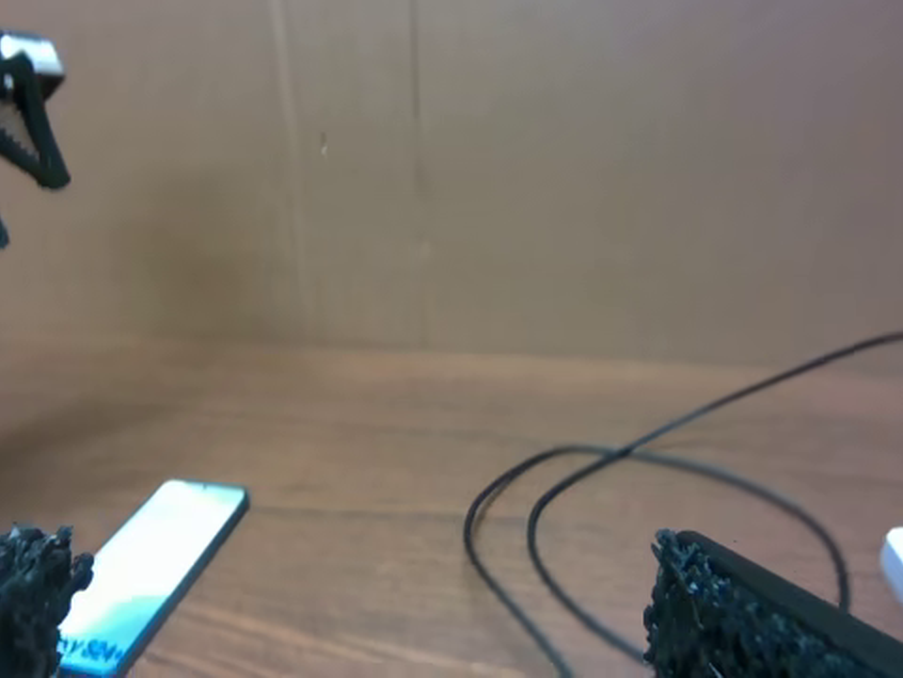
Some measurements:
how far till the fingertips are even with the phone
Tell me briefly.
=> Roughly 225 mm ahead of the tips.
How far left or right of the fingertips is the phone? Tell me briefly.
=> 139 mm left to line up with the phone.
